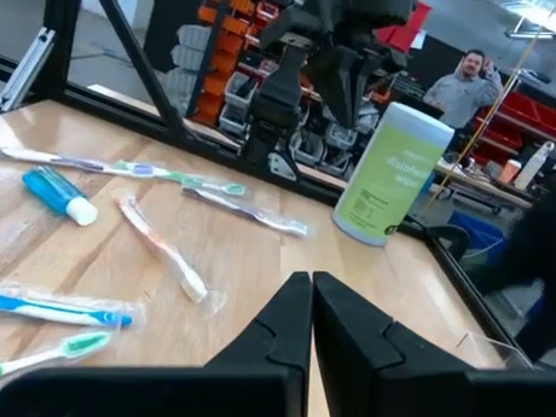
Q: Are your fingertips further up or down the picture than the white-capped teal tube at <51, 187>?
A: down
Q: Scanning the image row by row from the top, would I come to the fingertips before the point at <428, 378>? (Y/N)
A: Y
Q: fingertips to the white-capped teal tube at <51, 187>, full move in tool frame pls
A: 0.239 m to the left; 0.055 m down; 0.291 m forward
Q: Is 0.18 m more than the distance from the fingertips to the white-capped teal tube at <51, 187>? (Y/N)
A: N
